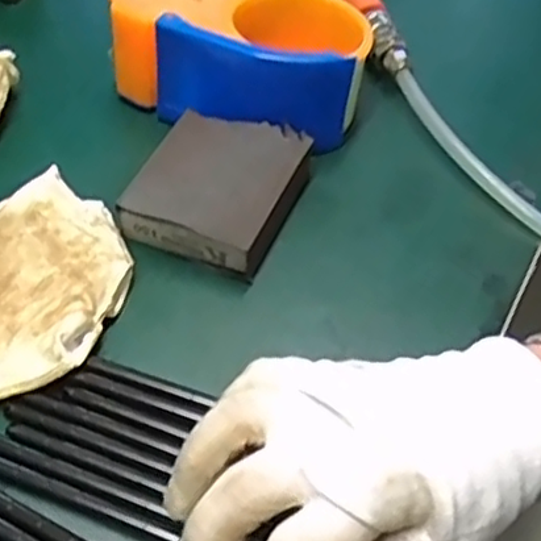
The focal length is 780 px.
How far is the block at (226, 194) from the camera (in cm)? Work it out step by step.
Edges: (144, 163), (289, 211)
True size: about 7.6 cm
Apparent size = sqrt((289 - 144)^2 + (211 - 163)^2) = 153 px
Distance from the camera = focal length * true size / apparent size = 780 * 7.6 / 153 = 38.7 cm
